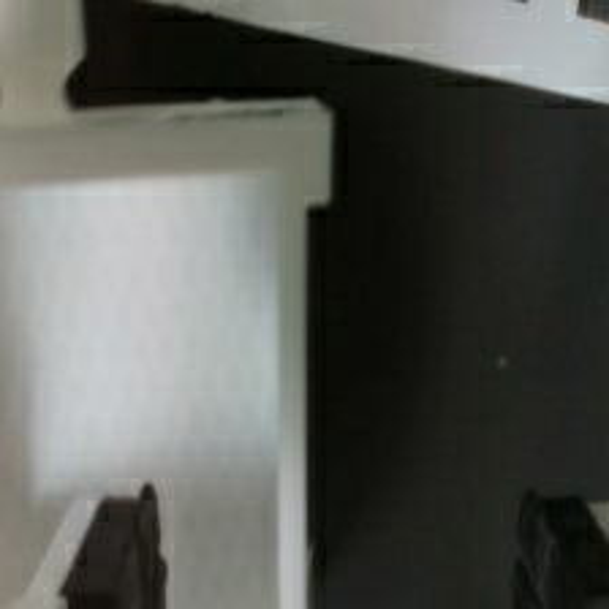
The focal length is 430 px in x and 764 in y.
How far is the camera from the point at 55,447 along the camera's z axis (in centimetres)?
11.8

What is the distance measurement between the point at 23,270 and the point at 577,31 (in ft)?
0.478

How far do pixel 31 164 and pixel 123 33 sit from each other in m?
0.045

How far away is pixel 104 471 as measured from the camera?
0.120 m

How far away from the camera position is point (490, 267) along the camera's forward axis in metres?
0.118

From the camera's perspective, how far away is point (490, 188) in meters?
0.115

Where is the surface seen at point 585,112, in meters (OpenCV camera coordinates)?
(0.073, -0.028, 0.113)

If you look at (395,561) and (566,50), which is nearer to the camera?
(566,50)

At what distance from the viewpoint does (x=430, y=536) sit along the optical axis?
12.9 cm

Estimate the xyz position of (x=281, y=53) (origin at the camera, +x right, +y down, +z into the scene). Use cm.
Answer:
(-0.7, -3.4, 10.7)

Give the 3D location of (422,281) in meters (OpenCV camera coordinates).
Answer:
(0.031, -0.003, 0.117)

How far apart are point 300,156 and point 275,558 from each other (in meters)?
0.082

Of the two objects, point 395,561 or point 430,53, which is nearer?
point 430,53

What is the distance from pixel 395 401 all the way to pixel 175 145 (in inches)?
3.03

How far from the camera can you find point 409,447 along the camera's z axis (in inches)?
4.90

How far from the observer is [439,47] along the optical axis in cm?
10.8

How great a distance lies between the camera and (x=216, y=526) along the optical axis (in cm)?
12.4

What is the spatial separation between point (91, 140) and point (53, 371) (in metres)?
0.064

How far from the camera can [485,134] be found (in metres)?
0.112

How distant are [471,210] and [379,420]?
0.134 feet
